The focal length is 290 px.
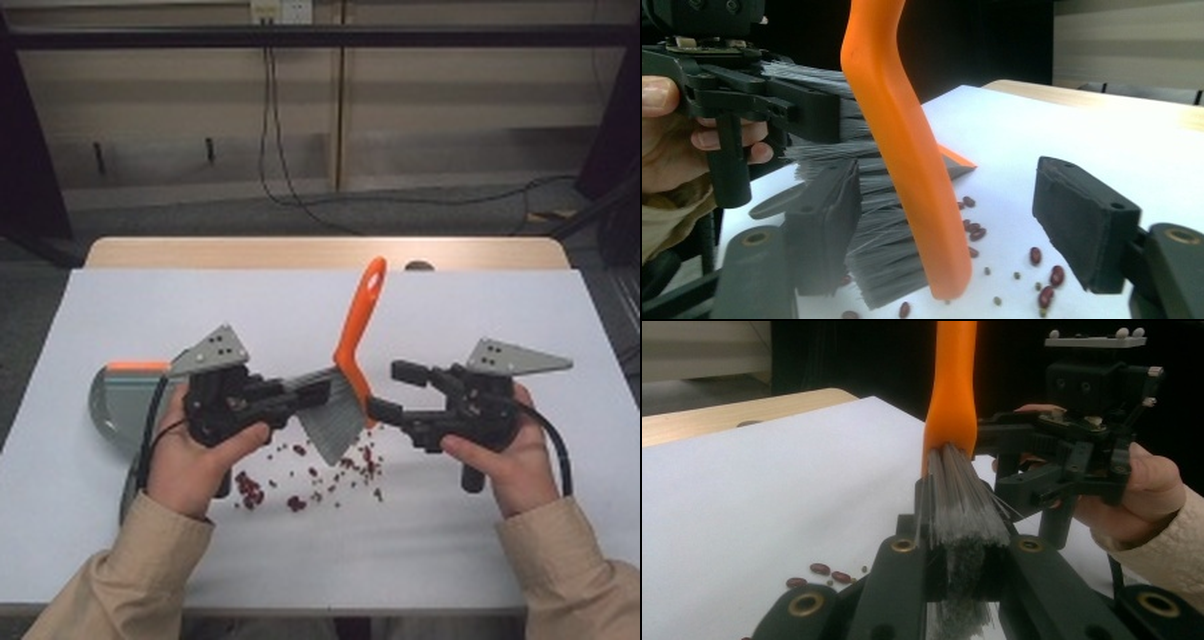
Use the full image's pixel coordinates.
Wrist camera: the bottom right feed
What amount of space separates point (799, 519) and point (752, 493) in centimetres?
5.9

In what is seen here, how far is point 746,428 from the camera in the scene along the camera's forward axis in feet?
1.276

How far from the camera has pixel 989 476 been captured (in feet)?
1.553

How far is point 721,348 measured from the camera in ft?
4.268

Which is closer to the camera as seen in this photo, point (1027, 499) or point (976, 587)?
point (976, 587)

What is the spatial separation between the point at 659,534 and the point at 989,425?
0.276m

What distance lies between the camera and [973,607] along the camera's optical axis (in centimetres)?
7.8

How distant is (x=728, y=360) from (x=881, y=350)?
78.2cm

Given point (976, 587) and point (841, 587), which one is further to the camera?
point (841, 587)

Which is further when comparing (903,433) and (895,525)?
(903,433)

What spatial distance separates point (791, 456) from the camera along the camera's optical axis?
36.9 centimetres

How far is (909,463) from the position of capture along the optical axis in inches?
17.33

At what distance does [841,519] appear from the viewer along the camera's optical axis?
0.306 metres

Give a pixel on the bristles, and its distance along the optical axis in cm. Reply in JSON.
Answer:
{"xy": [966, 515], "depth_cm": 7.5}

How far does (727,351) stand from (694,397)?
0.931ft

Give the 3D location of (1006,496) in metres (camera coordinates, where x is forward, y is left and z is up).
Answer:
(0.155, -0.044, -0.009)

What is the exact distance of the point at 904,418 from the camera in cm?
56.8

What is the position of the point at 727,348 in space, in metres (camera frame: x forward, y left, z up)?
(1.317, 0.891, 0.600)
